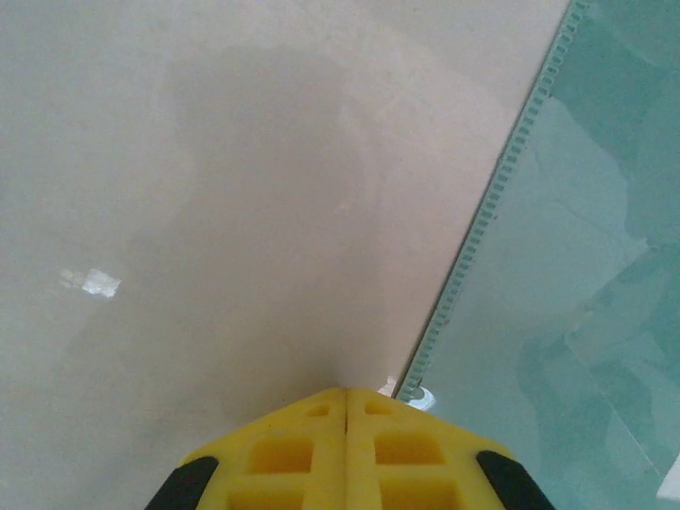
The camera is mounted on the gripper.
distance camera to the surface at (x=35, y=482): 3.5 inches
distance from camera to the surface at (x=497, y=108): 3.3 inches
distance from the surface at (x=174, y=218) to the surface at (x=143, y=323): 0.9 inches
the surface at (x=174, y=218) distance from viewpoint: 3.1 inches
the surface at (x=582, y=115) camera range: 3.5 inches
